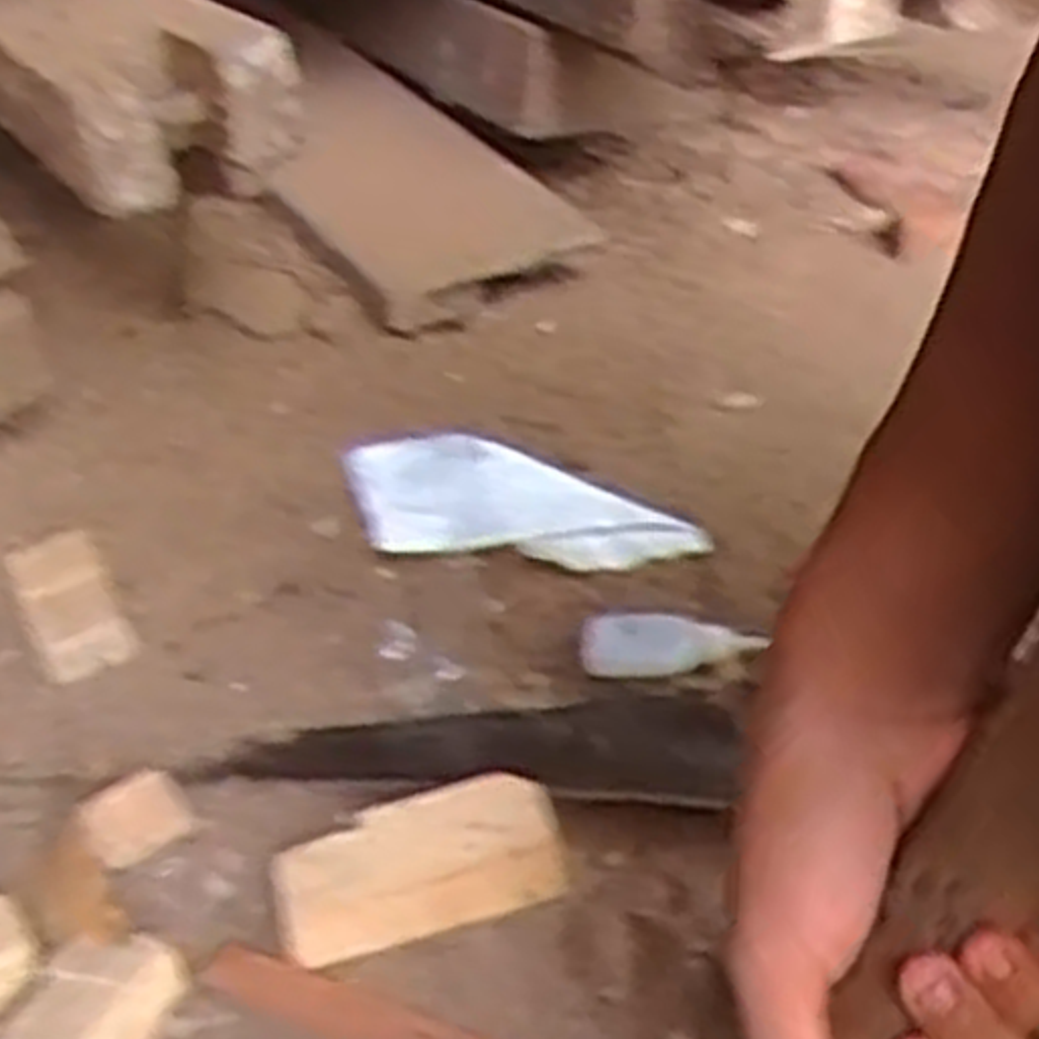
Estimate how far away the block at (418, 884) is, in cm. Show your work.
Opposite edges: (275, 909), (559, 826)
True size ≈ 11.4 cm
Apparent size = √((559 - 275)² + (909 - 826)²) = 296 px
Focal length ≈ 1620 px
Depth = focal length · true size / apparent size = 1620 · 11.4 / 296 = 62.4 cm
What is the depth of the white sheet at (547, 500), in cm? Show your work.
Opposite edges: (355, 499), (705, 531)
True size ≈ 18.3 cm
Apparent size = √((705 - 355)² + (531 - 499)²) = 351 px
Depth = focal length · true size / apparent size = 1620 · 18.3 / 351 = 84.5 cm
